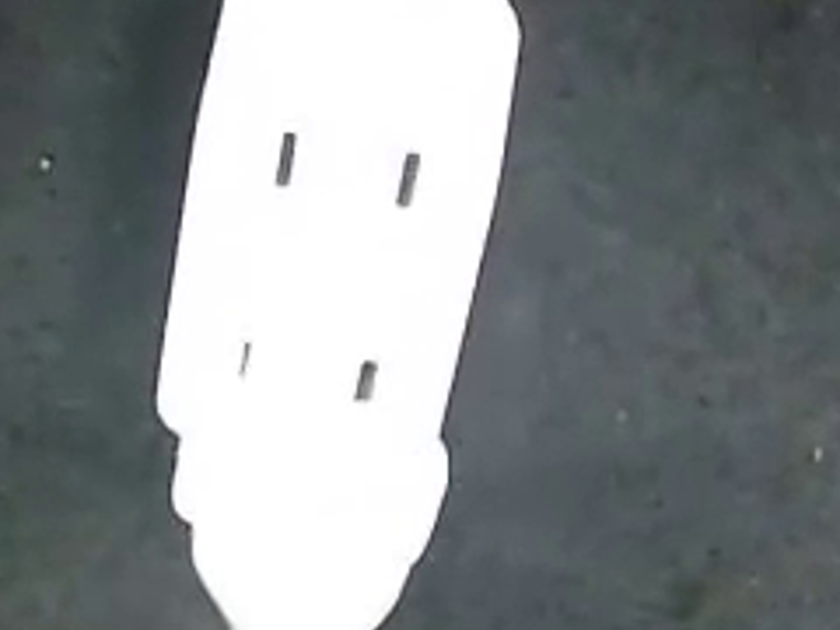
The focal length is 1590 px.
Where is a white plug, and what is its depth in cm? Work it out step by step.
Location: (355, 117)
Opposite edges: (178, 252), (471, 302)
Apparent size = √((471 - 178)² + (302 - 252)²) = 297 px
Physical size ≈ 2.9 cm
Distance = focal length × physical size / apparent size = 1590 × 2.9 / 297 = 15.5 cm
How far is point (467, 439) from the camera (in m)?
0.187
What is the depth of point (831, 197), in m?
0.178
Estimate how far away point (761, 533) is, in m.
0.197
